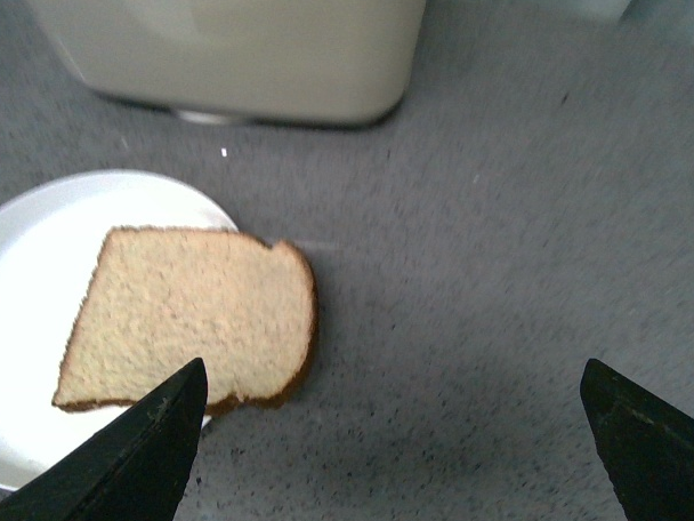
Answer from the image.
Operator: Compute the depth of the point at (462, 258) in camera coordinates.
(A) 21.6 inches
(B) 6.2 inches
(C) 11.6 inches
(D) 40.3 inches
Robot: C
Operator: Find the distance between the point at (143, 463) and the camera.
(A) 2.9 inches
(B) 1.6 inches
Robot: A
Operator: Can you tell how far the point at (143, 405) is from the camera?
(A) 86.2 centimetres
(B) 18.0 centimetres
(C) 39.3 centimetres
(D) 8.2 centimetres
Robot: D
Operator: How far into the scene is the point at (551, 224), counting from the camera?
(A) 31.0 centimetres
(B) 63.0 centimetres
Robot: A
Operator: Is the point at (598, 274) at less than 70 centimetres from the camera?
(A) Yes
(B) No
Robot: A
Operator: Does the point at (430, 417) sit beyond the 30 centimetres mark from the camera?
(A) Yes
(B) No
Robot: B
